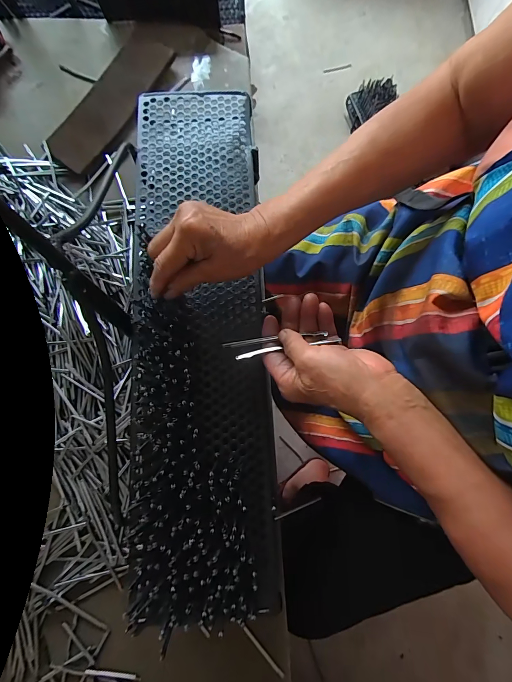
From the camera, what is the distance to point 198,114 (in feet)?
1.403

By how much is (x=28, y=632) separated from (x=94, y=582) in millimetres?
91

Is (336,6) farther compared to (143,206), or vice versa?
(336,6)

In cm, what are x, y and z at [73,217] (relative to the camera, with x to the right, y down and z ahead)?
(-27.0, -18.3, 48.6)

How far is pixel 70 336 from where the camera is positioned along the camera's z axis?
1.399 ft

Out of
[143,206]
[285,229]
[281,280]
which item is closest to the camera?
[285,229]

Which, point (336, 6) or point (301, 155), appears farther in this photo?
point (336, 6)

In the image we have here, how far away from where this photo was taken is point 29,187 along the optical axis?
0.488 meters

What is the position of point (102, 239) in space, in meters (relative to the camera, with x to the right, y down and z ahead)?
(-0.225, -0.148, 0.480)

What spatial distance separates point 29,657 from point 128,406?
309mm

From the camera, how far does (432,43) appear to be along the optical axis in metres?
1.124

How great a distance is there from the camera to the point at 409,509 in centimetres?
38.3

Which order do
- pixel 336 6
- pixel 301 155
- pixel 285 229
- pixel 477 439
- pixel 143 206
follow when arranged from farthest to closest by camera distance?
pixel 336 6 → pixel 301 155 → pixel 143 206 → pixel 285 229 → pixel 477 439

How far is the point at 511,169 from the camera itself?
20.7 centimetres

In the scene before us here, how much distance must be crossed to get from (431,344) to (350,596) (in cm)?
37.8

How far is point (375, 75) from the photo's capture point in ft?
3.804

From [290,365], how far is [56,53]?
0.652m

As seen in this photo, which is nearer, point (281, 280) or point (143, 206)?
point (143, 206)

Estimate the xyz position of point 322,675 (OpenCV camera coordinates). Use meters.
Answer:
(0.169, 0.854, 0.838)

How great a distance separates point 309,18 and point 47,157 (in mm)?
1231

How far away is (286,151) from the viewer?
1091 millimetres

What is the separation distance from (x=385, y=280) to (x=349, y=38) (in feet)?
4.155

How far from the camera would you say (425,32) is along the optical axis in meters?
1.131
